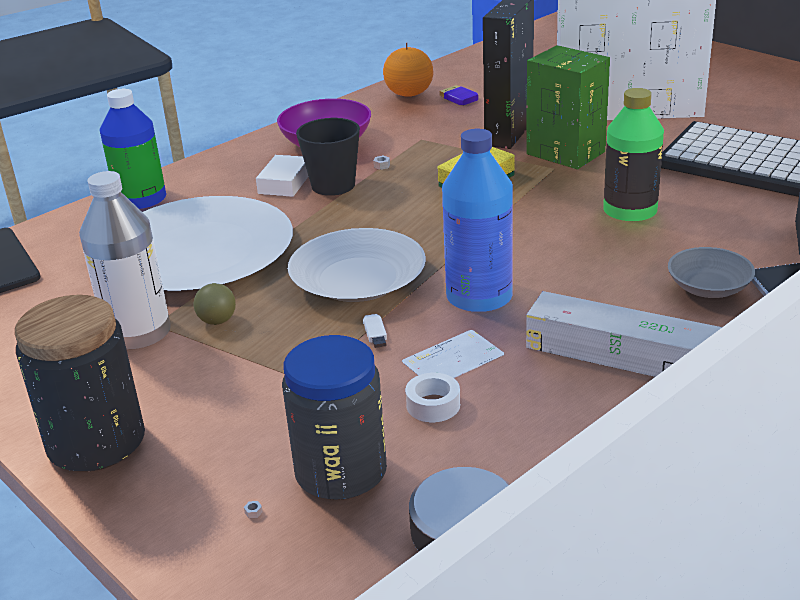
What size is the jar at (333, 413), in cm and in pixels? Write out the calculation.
Actual size ~ 13.3 cm
Opposite edges: (327, 335), (340, 498)
Apparent size = sqrt((340 - 327)**2 + (498 - 335)**2) = 164 px
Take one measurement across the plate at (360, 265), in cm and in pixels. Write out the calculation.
Actual size ~ 14.8 cm
Opposite edges: (288, 265), (424, 265)
Apparent size = 424 - 288 = 136 px
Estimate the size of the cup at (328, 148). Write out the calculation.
Actual size ~ 10.1 cm
Opposite edges: (328, 118), (328, 195)
Apparent size = 195 - 118 = 77 px
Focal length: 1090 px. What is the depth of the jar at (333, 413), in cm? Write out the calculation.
Distance from the camera = focal length * actual size / apparent size = 1090 * 13.3 / 164 = 88.4 cm
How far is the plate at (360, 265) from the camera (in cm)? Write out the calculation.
Distance from the camera = focal length * actual size / apparent size = 1090 * 14.8 / 136 = 118.6 cm
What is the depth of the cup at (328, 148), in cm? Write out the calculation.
Distance from the camera = focal length * actual size / apparent size = 1090 * 10.1 / 77 = 143.0 cm
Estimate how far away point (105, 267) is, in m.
1.045
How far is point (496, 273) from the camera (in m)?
1.099
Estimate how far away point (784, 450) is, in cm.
88.4
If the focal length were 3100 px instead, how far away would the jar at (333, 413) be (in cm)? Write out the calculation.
Distance from the camera = focal length * actual size / apparent size = 3100 * 13.3 / 164 = 251.4 cm
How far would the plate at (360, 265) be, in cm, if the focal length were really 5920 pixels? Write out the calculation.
Distance from the camera = focal length * actual size / apparent size = 5920 * 14.8 / 136 = 644.2 cm
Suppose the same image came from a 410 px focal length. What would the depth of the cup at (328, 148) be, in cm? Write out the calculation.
Distance from the camera = focal length * actual size / apparent size = 410 * 10.1 / 77 = 53.8 cm
